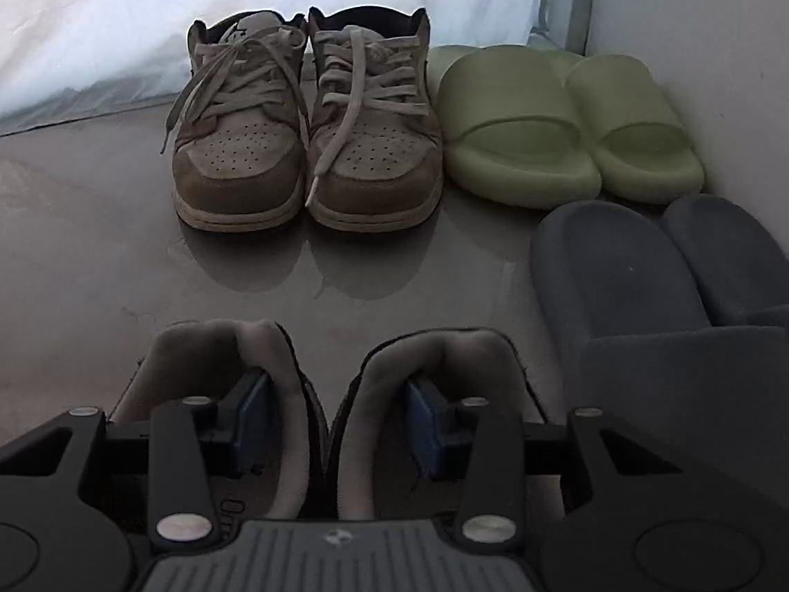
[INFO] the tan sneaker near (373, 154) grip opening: 83 mm
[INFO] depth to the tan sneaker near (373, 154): 306 mm
